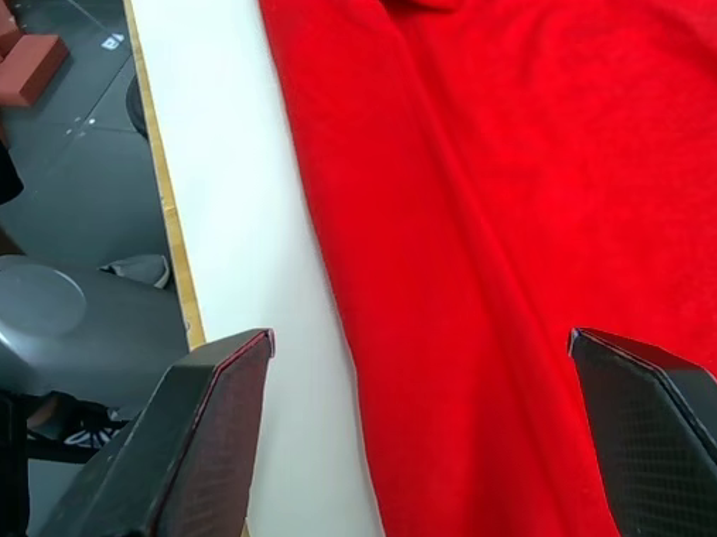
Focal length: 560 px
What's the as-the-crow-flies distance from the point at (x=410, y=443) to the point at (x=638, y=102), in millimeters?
148 millimeters
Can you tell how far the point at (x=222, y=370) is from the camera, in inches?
3.1 inches
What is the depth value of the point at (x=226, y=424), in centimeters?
7.9 centimeters
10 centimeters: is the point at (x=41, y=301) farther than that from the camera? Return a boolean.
true
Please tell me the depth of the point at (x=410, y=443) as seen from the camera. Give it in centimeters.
14.3 centimeters
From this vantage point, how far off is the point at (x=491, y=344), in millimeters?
157 millimeters
